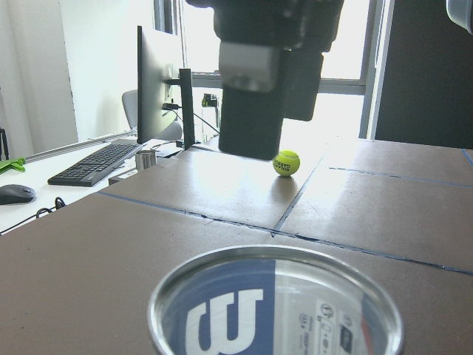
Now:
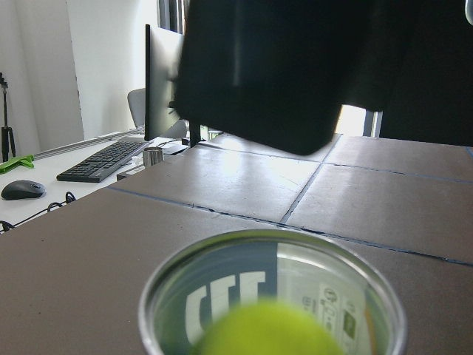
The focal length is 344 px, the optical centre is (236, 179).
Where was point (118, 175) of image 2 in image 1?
[110, 179]
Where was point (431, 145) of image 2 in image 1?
[426, 147]
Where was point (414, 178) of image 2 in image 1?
[410, 182]
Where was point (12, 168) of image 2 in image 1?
[2, 171]
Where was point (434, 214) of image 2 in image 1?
[430, 219]
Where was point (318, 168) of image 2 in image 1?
[312, 171]
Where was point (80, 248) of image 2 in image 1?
[68, 257]
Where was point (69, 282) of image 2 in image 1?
[55, 294]
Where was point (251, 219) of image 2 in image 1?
[244, 225]
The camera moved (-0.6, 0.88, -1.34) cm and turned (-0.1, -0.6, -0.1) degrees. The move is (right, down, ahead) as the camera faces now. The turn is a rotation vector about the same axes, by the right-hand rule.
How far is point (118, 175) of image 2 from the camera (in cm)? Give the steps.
Same point in image 1: (110, 179)
Lens distortion: small
Corrected for the turn = (110, 179) rotated by (0.1, 0.6, 0.1) degrees = (114, 178)
Shift in x = 114 − 118 = -4 px, too small to triangulate
Depth ≈ 93.3 cm
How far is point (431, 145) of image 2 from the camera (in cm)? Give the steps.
Same point in image 1: (426, 147)
Lens distortion: small
Corrected for the turn = (426, 147) rotated by (0.1, 0.6, 0.1) degrees = (431, 147)
Shift in y = 147 − 145 = 2 px, too small to triangulate
Depth ≈ 115.5 cm
